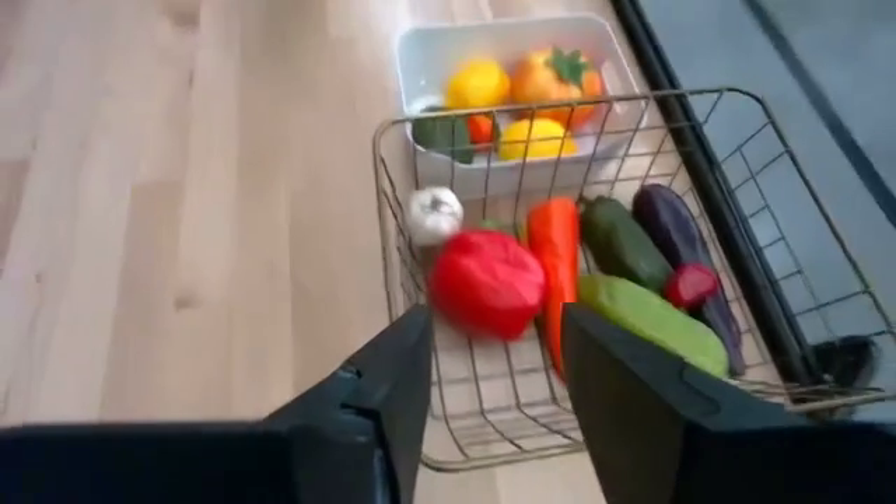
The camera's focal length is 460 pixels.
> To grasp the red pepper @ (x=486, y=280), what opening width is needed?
I'd put it at 0.079 m.
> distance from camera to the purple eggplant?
Close to 0.377 m.
